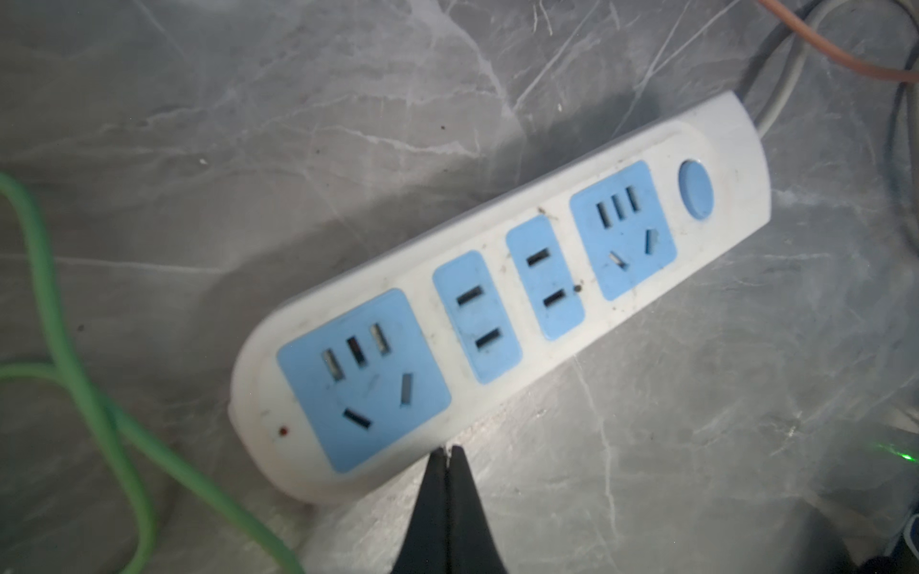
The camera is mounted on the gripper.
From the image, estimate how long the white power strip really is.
19.1 cm.

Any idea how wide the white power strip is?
5.2 cm.

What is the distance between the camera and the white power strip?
8.5 cm.

